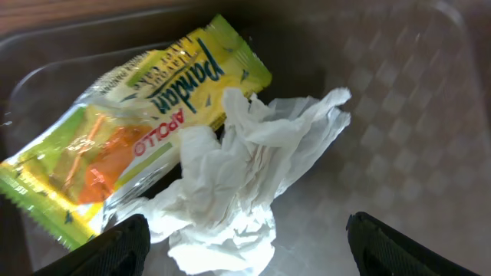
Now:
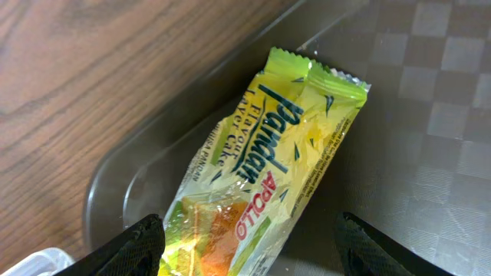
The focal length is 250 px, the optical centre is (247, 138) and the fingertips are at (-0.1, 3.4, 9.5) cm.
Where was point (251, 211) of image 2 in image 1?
[154, 135]
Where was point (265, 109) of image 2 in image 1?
[195, 58]
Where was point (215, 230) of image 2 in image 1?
[111, 144]
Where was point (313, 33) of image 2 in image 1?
[255, 23]
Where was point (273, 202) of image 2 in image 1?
[177, 133]
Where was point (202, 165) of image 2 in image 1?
[116, 83]
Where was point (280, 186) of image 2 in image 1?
[187, 122]
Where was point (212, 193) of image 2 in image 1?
[122, 110]
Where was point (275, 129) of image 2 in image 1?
[196, 78]
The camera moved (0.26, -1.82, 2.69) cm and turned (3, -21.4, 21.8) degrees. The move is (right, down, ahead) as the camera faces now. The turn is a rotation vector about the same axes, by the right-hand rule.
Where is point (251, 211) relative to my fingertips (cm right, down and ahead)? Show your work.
Match in image 1: (154, 135)
Lens distortion: small
Corrected for the turn = (154, 135) rotated by (-3, 21.4, -21.8) degrees = (257, 163)
Shift in y = 163 − 211 = -48 px
Pixels from centre = 163 − 138 = 25 px
Depth = (focal length × move down − pixels from centre × move ahead) ÷ shift = (250 × (-1.82) − 25 × 2.69) ÷ (-48) = (-455 − 67.25) ÷ (-48) = -522.25 ÷ (-48) = 10.9 cm
Right of the camera = (x − centre x) × depth ÷ focal length = (251 − 247) × 10.9 ÷ 250 = 0.2 cm
Down from the camera = (y − centre y) × depth ÷ focal length = (211 − 138) × 10.9 ÷ 250 = 3.2 cm
From the fingertips = (right, down, depth) − fingertips = (0.2, 3.2, 10.9) − (-0.1, 3.4, 9.5) = (0.3, -0.2, 1.4) cm
Between the fingers? maybe
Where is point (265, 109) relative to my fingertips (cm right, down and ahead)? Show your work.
Match in image 1: (195, 58)
Lens distortion: small
Corrected for the turn = (195, 58) rotated by (-3, 21.4, -21.8) degrees = (265, 81)
Shift in y = 81 − 109 = -28 px
Pixels from centre = 81 − 138 = -57 px
Depth = (focal length × move down − pixels from centre × move ahead) ÷ shift = (250 × (-1.82) − (-57) × 2.69) ÷ (-28) = (-455 − (-153.33)) ÷ (-28) = -301.67 ÷ (-28) = 10.8 cm
Right of the camera = (x − centre x) × depth ÷ focal length = (265 − 247) × 10.8 ÷ 250 = 0.8 cm
Down from the camera = (y − centre y) × depth ÷ focal length = (109 − 138) × 10.8 ÷ 250 = -1.3 cm
From the fingertips = (right, down, depth) − fingertips = (0.8, -1.3, 10.8) − (-0.1, 3.4, 9.5) = (0.9, -4.7, 1.3) cm
Between the fingers? no
